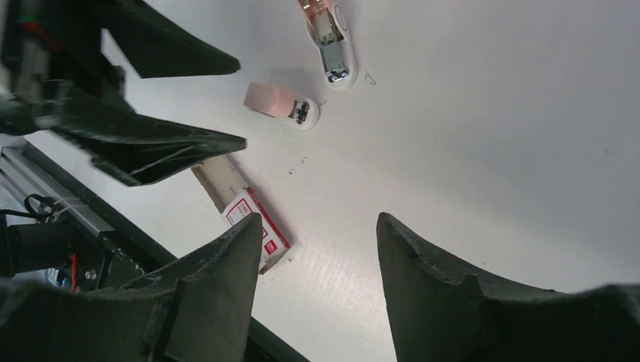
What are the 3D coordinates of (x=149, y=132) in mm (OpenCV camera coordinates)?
(-100, -28, 187)

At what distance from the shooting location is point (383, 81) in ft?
0.824

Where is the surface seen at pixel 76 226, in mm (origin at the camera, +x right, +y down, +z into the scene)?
(-338, 62, 440)

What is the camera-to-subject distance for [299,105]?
258 millimetres

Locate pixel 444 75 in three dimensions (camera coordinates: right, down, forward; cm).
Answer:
(8.6, -7.6, 23.0)

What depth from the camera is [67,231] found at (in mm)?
439

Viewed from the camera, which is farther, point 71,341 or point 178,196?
point 178,196

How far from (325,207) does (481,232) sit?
0.386 ft

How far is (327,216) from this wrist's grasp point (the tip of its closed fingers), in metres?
0.121

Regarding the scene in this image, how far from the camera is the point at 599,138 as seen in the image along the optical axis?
186mm

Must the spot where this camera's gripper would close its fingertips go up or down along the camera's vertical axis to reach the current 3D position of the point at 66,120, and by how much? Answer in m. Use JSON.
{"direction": "up", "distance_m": 0.045}

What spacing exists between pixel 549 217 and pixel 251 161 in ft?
0.788

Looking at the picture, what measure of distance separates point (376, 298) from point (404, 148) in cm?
11.5

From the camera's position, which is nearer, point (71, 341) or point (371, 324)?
point (71, 341)

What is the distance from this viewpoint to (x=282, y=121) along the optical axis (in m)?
0.276

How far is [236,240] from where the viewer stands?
0.104 m

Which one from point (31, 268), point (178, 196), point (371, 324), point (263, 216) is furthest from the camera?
point (31, 268)

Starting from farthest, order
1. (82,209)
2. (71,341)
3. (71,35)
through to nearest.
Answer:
(82,209) > (71,35) > (71,341)

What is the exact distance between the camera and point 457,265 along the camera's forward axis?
86 millimetres

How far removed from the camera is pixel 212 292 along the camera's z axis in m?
0.080

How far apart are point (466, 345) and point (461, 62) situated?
8.30 inches

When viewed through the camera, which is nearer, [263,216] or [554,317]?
[554,317]

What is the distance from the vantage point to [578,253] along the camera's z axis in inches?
7.40

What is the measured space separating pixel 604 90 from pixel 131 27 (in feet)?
0.955

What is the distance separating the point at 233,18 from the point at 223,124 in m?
0.111

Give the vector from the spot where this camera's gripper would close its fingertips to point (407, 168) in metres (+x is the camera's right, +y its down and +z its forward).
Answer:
(0.064, -0.027, 0.089)

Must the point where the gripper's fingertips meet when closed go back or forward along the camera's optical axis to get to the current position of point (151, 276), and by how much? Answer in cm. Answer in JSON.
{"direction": "back", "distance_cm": 7.0}
